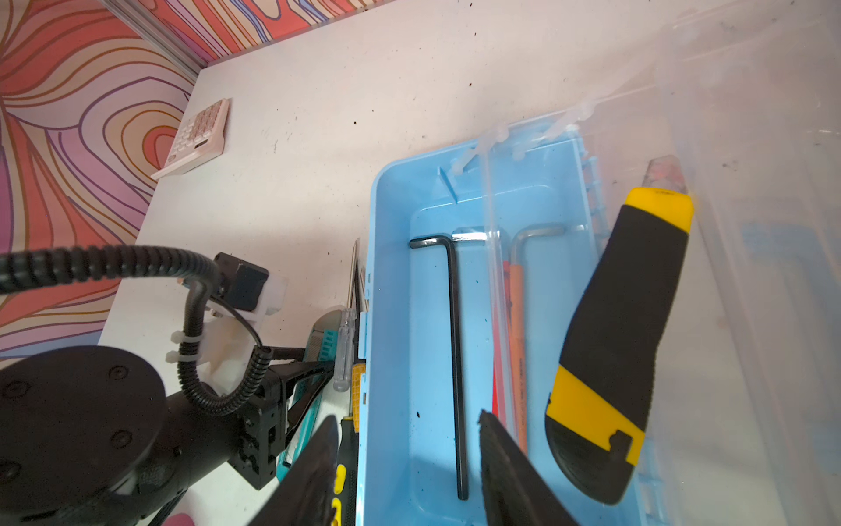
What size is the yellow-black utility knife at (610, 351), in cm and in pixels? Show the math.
Real span ≈ 14.3 cm
Edges: (580, 490), (647, 187)
Apparent span = √((647 − 580)² + (490 − 187)²) = 310 px
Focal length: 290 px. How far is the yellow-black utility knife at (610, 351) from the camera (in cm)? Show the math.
Depth = focal length × real span / apparent span = 290 × 14.3 / 310 = 13.4 cm
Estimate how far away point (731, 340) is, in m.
0.188
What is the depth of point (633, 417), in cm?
13.0
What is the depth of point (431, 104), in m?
0.344
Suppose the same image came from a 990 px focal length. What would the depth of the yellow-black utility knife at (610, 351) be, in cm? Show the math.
Depth = focal length × real span / apparent span = 990 × 14.3 / 310 = 45.7 cm
